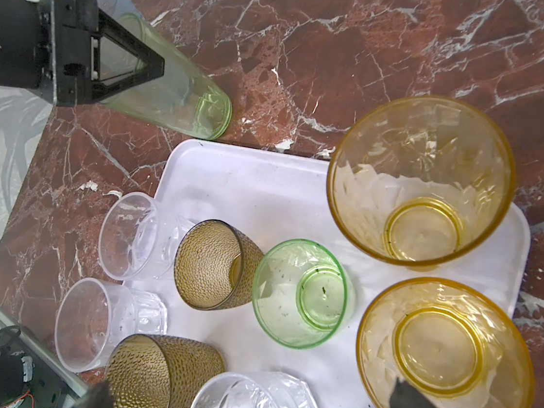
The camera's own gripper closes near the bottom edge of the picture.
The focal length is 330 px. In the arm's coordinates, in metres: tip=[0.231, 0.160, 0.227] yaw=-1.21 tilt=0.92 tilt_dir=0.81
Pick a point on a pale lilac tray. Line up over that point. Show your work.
Pale lilac tray: pixel (248, 179)
Spot straight below the gripper: (353, 365)
Gap right in the image ≈ -0.123 m
Gap up in the image ≈ 0.175 m
Image right, in the arm's axes = (cos(yaw), sin(yaw)) = (cos(-1.21), sin(-1.21)) = (0.353, -0.936)
Image up, in the arm's axes = (-sin(yaw), cos(yaw)) = (0.936, 0.353)
Move = gap right · image right + gap up · image up = -0.123 · (0.353, -0.936) + 0.175 · (0.936, 0.353) = (0.120, 0.177) m
Target = tip + move = (0.231, 0.160) + (0.120, 0.177) = (0.351, 0.337) m
Distance to move = √(0.120² + 0.177²) = 0.214 m
Already lined up (within 0.02 m)? 0.214 ≥ 0.02, so no
